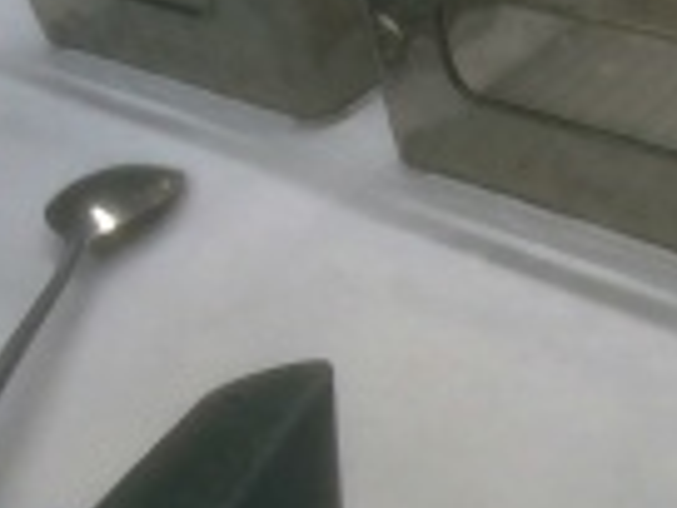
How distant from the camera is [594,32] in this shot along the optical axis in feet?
0.931

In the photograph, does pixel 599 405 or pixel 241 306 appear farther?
pixel 241 306

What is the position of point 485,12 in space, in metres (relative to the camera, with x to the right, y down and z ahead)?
(0.037, -0.060, 0.276)

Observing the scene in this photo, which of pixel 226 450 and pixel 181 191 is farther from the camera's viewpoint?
pixel 181 191

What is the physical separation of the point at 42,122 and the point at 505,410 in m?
0.221

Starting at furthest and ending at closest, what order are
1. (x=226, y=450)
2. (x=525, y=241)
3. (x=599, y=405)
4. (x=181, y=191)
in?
(x=181, y=191) → (x=525, y=241) → (x=599, y=405) → (x=226, y=450)

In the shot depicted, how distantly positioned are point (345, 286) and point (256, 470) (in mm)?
212

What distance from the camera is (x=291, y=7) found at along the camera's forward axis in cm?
33.3

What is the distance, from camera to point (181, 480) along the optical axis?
7.6cm

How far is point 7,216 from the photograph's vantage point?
35.3cm

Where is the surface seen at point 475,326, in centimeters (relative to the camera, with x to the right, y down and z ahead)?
(3.4, 1.7, 26.3)

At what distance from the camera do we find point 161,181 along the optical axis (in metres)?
0.344

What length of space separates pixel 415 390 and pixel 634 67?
100mm

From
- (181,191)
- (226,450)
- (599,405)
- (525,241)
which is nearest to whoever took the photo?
(226,450)

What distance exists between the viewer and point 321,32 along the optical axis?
0.340 m

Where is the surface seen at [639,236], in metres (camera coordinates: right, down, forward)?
(0.077, -0.005, 0.269)

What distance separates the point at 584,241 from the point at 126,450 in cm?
12.3

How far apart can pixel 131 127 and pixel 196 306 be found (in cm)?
10.8

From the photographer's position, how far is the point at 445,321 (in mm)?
267

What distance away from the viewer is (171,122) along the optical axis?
37.9cm

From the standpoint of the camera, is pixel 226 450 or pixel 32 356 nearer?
pixel 226 450

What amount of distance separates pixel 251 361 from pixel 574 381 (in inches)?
3.16

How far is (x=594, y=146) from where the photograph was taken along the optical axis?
263mm
